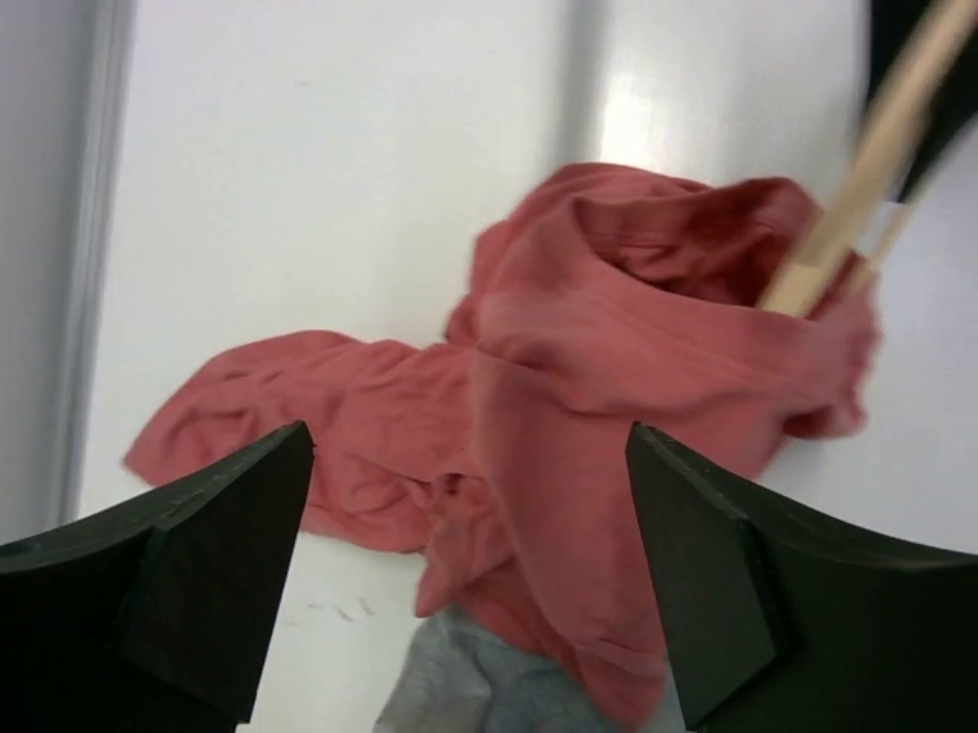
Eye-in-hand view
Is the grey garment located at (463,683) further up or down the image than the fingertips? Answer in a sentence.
The grey garment located at (463,683) is further down in the image.
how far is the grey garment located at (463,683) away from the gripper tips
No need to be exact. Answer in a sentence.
It measures 0.27 m.
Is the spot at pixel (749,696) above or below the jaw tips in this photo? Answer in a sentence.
The spot at pixel (749,696) appears below the jaw tips in the photo.
